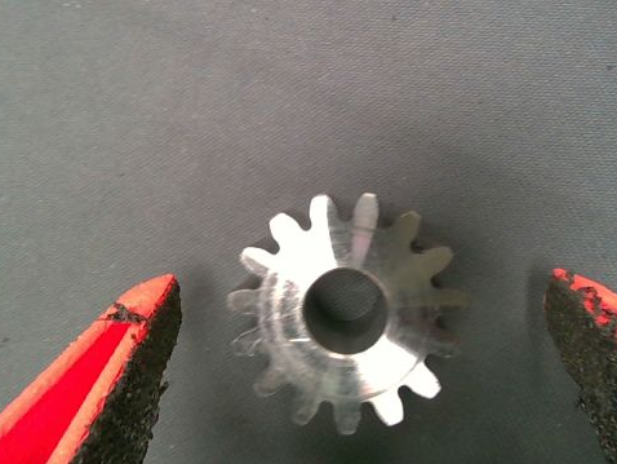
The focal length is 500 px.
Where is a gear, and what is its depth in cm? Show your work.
Pixel: (325, 375)
Opposite edges: (324, 400), (371, 194)
Span in the image = sqrt((371 - 324)^2 + (400 - 194)^2) = 211 px
Physical span: about 3.8 cm
Depth = focal length * physical span / span in the image = 500 * 3.8 / 211 = 9.0 cm
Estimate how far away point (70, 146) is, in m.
0.113
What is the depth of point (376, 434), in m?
0.105
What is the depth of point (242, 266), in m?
0.109
